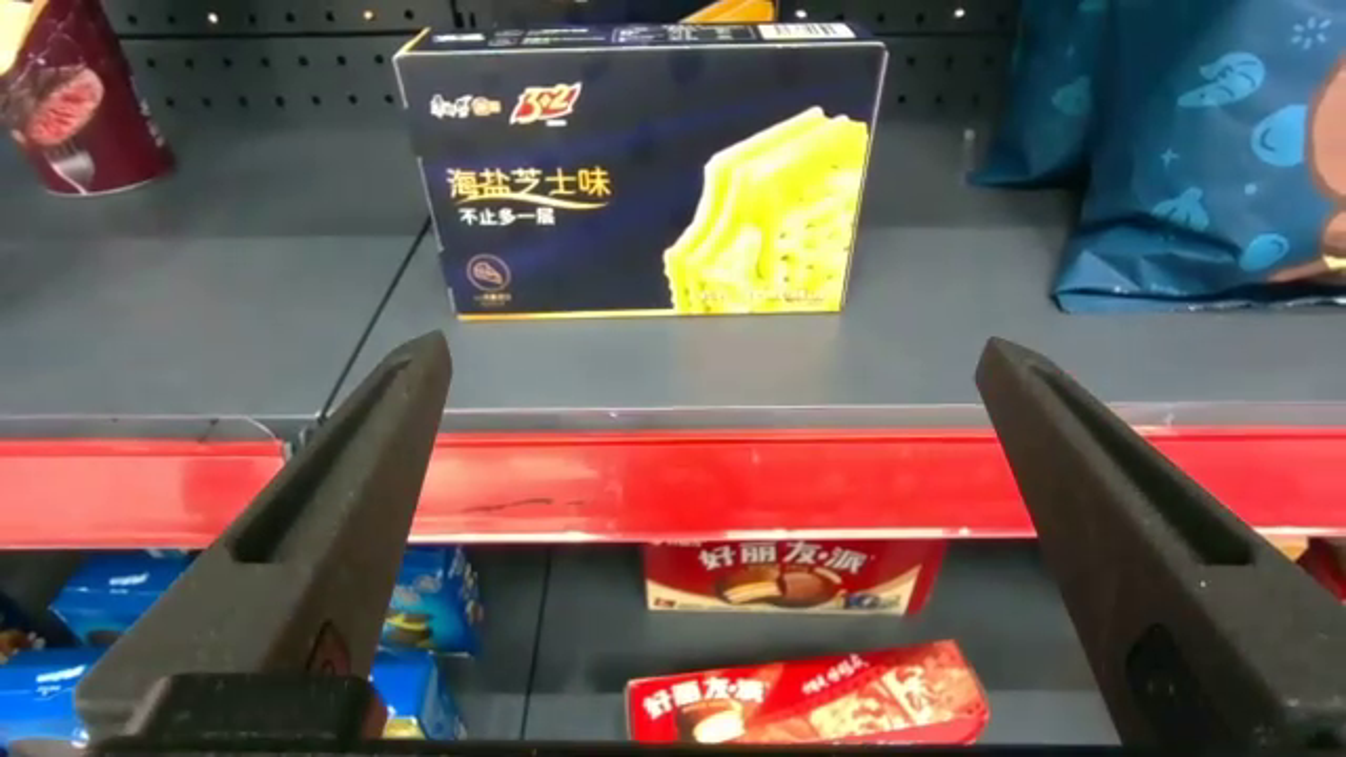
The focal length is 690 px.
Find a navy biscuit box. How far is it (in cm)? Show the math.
Pixel: (642, 154)
Endpoints: (424, 175), (865, 165)
Span in the image = √((865 - 424)² + (175 - 165)²) = 441 px
Real span ≈ 16.9 cm
Distance = focal length · real span / span in the image = 690 · 16.9 / 441 = 26.4 cm
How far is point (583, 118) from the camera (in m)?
0.252
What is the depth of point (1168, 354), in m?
0.261
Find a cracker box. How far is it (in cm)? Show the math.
Pixel: (899, 694)
Endpoints: (627, 692), (983, 692)
Span in the image = 983 - 627 = 356 px
Real span ≈ 24.6 cm
Distance = focal length · real span / span in the image = 690 · 24.6 / 356 = 47.7 cm
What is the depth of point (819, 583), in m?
0.608
